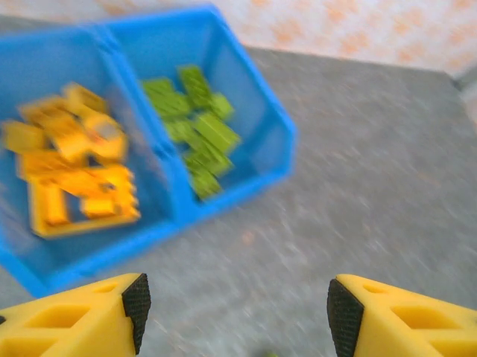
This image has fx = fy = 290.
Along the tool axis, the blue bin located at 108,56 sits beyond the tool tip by 26 centimeters.
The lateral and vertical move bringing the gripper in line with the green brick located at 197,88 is 6 centimeters left and 0 centimeters up.
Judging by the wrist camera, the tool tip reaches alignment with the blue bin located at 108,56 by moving up.
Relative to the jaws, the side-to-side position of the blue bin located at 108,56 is 14 centimeters left.
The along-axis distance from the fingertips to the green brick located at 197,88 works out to 38 centimeters.
